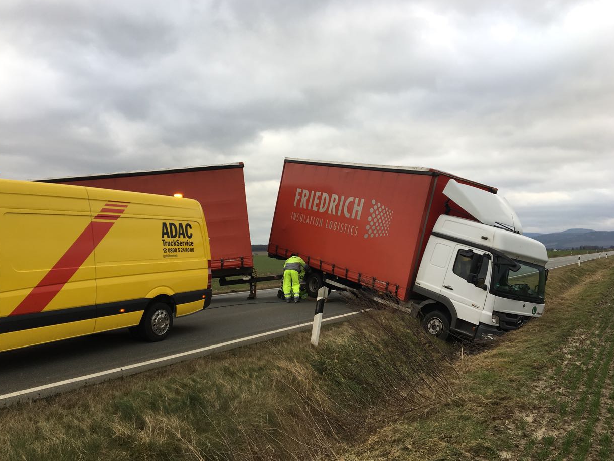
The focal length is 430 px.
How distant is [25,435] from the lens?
11.9 feet

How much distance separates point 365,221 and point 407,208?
1389 millimetres

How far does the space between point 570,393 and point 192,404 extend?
3.84 meters

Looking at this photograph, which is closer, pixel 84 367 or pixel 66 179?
pixel 84 367

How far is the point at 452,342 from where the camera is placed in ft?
26.7

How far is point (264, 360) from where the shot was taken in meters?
6.06

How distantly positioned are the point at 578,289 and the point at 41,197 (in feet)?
58.3

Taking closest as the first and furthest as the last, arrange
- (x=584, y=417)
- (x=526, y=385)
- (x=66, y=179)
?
(x=584, y=417), (x=526, y=385), (x=66, y=179)

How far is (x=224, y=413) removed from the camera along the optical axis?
4.33m

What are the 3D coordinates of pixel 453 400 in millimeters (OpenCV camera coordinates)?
(1388, 1611, 4050)

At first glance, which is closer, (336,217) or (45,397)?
(45,397)

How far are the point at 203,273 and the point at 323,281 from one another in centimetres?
479

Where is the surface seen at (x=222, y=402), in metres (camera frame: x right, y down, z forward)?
(-0.90, 1.84, 4.57)

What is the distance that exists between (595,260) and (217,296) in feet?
141

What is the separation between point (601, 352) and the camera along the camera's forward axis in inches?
234

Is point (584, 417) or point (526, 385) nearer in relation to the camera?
point (584, 417)

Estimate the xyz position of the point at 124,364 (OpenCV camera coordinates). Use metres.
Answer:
(-2.55, 1.87, 5.96)

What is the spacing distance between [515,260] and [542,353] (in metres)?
2.50

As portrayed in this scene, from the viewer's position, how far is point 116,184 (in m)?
10.2

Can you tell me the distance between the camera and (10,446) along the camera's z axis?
134 inches

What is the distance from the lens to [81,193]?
6.15 meters

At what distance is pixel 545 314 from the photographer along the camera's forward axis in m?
9.57

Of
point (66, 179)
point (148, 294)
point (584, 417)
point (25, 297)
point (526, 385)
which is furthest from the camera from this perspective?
point (66, 179)
